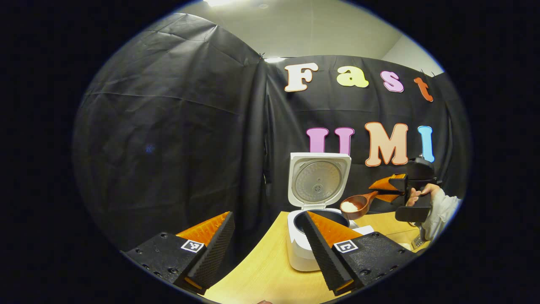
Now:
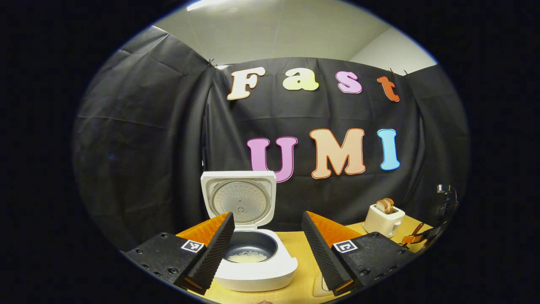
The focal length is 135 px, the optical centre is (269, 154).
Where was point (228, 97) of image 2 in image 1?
[286, 89]
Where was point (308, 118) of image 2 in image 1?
[361, 111]
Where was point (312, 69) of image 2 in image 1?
[360, 67]
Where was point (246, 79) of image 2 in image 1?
[301, 73]
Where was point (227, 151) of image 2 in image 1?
[288, 138]
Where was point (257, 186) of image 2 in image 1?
[336, 166]
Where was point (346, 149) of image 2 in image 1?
[394, 142]
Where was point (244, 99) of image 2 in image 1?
[302, 92]
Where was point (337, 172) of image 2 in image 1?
[386, 161]
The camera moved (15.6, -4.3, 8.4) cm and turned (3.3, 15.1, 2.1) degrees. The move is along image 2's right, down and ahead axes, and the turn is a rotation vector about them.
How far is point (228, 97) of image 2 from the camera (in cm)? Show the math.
Match in image 1: (286, 89)
Lens distortion: too large to triangulate
Depth: about 86.6 cm
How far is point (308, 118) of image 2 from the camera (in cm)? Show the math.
Match in image 1: (361, 111)
Lens distortion: too large to triangulate
Depth: about 70.0 cm
